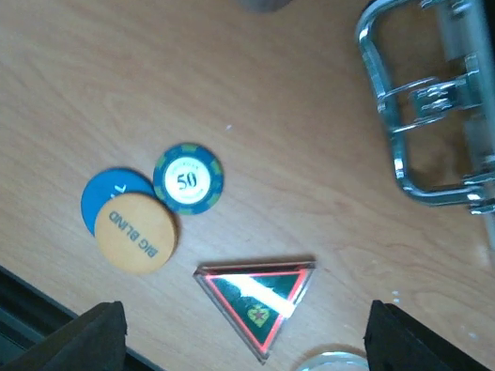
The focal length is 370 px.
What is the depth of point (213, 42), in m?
0.191
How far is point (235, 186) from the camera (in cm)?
20.6
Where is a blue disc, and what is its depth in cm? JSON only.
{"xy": [113, 182], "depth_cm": 21.0}
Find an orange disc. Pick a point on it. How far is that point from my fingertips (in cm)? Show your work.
Where the fingertips would meet: pixel (245, 322), depth ≈ 9.5 cm
Orange disc: pixel (135, 229), depth ≈ 21.0 cm
Forward = object depth − fingertip depth = 21.0 − 9.5 = 11.5 cm
Right of the fingertips ≈ -6.2 cm
Down from the fingertips ≈ -1.2 cm
Total distance = √(forward² + right² + down²) = √(11.5² + (-6.2)² + (-1.2)²) = 13.1 cm
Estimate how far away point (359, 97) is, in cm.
18.8
